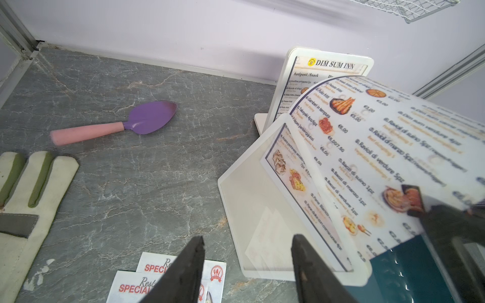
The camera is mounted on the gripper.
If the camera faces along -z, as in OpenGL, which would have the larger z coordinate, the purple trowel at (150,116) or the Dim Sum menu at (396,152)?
The Dim Sum menu
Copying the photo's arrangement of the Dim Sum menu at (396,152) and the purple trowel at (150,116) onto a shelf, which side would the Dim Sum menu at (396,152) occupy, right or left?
Right
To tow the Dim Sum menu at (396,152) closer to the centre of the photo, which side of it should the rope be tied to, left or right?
Left
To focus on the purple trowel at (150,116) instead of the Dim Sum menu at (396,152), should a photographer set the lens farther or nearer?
Farther
